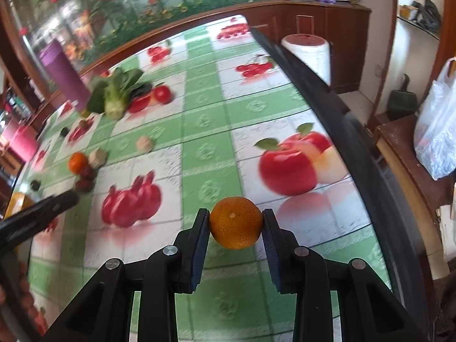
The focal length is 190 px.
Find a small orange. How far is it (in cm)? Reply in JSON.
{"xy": [235, 218], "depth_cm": 10.4}
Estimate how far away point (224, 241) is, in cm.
10.6
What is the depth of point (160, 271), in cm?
6.1
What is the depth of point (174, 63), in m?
0.381
